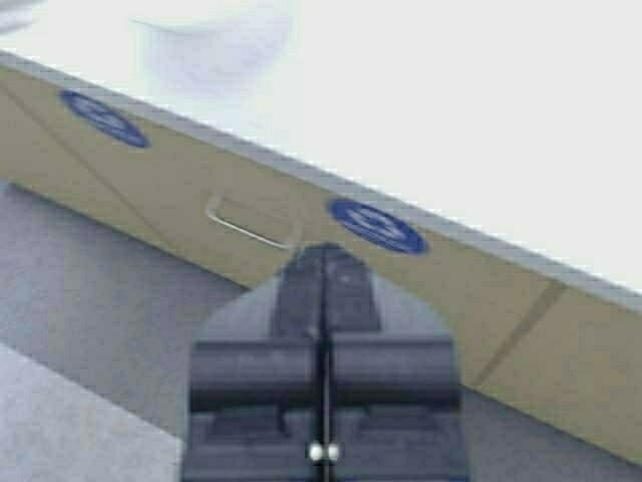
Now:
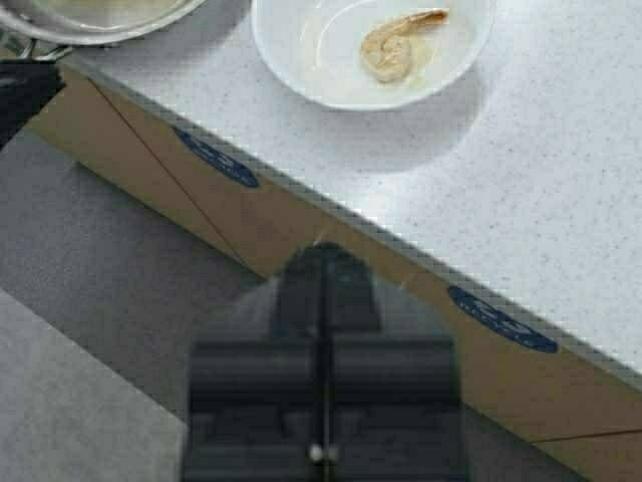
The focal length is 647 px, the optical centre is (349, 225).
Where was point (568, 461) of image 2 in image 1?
[508, 400]
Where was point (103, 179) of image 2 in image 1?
[37, 195]
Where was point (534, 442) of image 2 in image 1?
[476, 387]
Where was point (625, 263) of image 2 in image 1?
[442, 133]
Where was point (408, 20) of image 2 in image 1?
out of view
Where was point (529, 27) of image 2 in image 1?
out of view
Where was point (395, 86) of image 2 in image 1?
[226, 6]
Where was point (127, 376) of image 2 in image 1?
[80, 382]
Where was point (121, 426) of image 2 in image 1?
[78, 432]
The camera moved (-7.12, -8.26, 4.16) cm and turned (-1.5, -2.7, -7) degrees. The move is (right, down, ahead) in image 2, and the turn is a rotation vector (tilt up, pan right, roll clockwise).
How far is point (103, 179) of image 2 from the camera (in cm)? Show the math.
Same point in image 1: (37, 195)
Lens distortion: small
Corrected for the turn = (37, 195) rotated by (1.5, 2.7, 7) degrees = (80, 144)
Disparity in y = 144 - 179 = -35 px
Pixels from centre = 144 - 225 = -81 px
Depth = (focal length × move down - pixels from centre × move ahead) / disparity = (647 × (-8.26) - (-81) × 4.16) / (-35) = (-5344.22 - (-336.96)) / (-35) = -5007.26 / (-35) = 143.1 cm
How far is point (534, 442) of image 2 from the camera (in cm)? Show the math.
Same point in image 1: (476, 387)
Lens distortion: small
Corrected for the turn = (476, 387) rotated by (1.5, 2.7, 7) degrees = (487, 387)
Disparity in y = 387 - 442 = -55 px
Pixels from centre = 387 - 225 = 162 px
Depth = (focal length × move down - pixels from centre × move ahead) / disparity = (647 × (-8.26) - 162 × 4.16) / (-55) = (-5344.22 - 673.92) / (-55) = -6018.14 / (-55) = 109.4 cm
